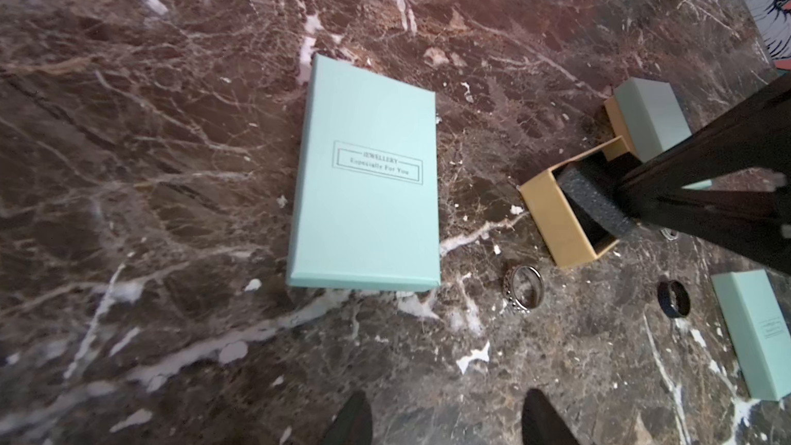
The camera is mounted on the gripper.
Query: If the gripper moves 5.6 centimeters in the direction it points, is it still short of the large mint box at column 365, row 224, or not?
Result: Nope
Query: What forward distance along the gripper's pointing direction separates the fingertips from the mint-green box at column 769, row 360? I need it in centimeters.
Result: 10.6 centimeters
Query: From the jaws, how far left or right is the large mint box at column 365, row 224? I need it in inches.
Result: Left 1.1 inches
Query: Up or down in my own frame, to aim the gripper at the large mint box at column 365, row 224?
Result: Up
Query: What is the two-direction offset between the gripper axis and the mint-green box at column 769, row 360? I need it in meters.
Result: Right 0.223 meters and down 0.104 meters
